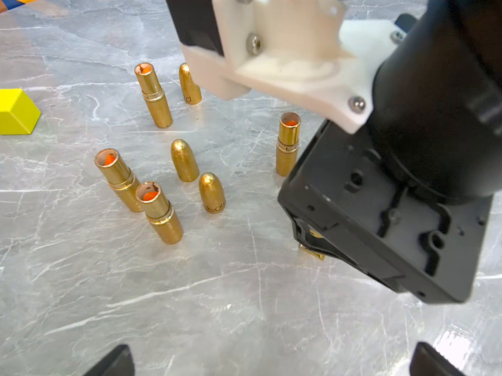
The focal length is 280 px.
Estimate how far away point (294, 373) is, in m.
0.189
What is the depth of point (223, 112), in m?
0.308
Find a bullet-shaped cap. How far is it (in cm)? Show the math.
Position in the image: (182, 157)
Edges: (176, 140), (191, 181)
Apparent size = sqrt((191 - 176)**2 + (181 - 140)**2) = 44 px
Real size ~ 3.9 cm
Distance from the camera = focal length * real size / apparent size = 280 * 3.9 / 44 = 24.8 cm
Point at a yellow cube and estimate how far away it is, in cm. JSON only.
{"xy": [8, 110], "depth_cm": 26.0}
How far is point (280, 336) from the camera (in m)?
0.199
